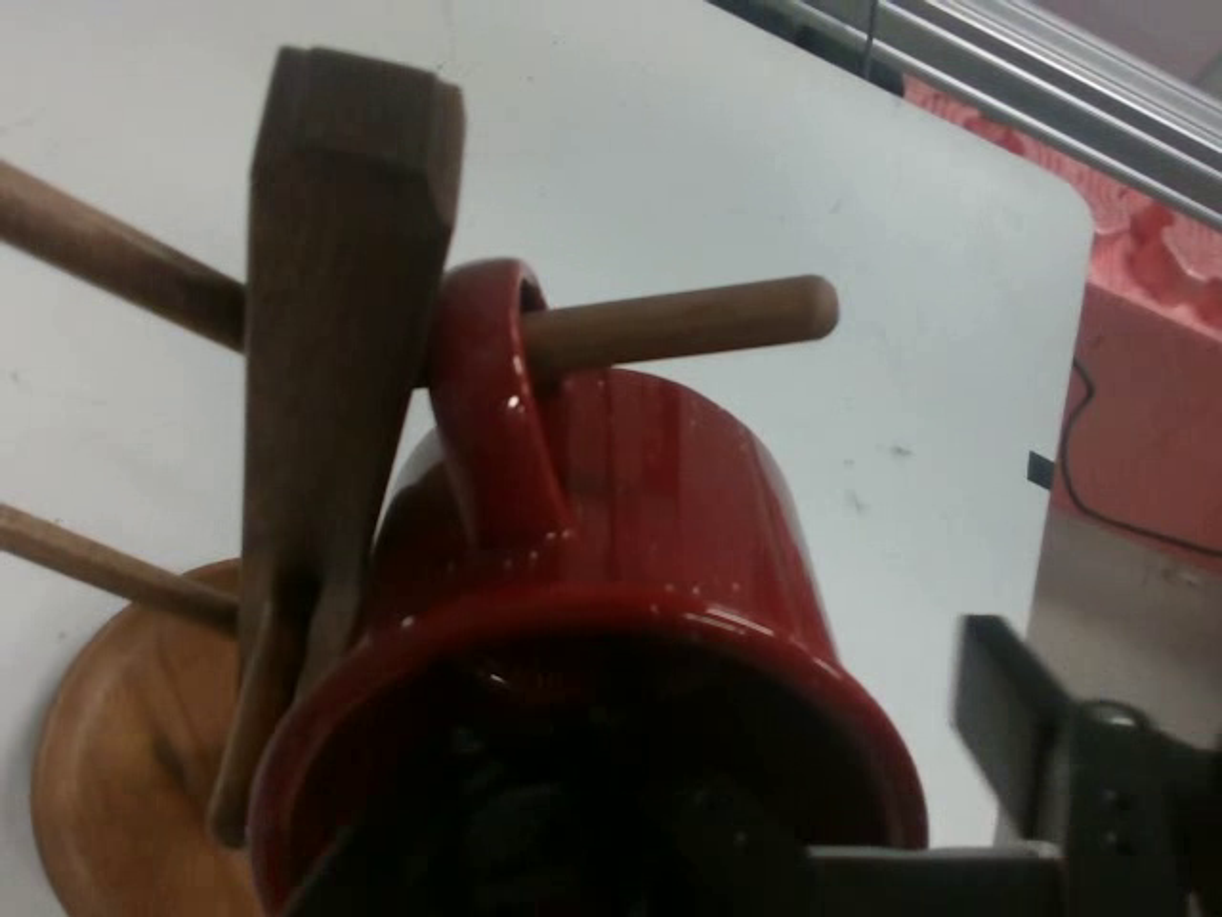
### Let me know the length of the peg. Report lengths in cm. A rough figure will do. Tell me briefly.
Best guess, 4 cm.

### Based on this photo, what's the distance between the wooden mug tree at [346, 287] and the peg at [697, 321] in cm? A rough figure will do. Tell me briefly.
Roughly 4 cm.

